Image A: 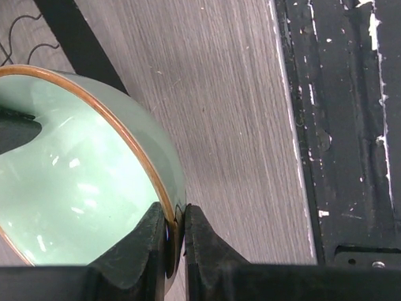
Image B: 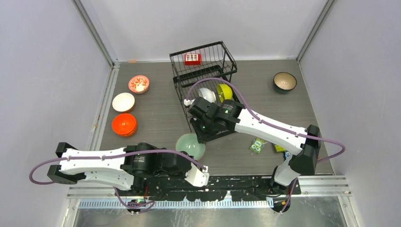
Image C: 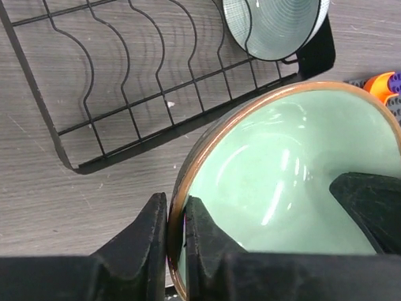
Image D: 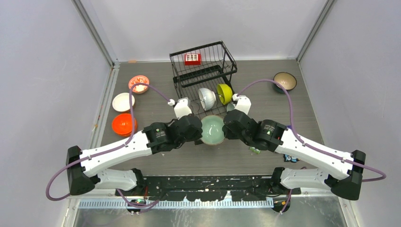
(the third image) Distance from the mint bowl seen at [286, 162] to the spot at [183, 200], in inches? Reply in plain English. The distance is about 2.9 inches.
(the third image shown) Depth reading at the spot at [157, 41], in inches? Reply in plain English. 13.2 inches or so.
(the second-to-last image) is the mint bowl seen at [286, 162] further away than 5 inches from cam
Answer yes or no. Yes
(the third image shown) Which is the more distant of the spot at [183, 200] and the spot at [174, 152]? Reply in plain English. The spot at [174, 152] sits farther back.
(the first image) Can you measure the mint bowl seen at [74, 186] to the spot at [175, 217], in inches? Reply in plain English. It's about 3.4 inches.
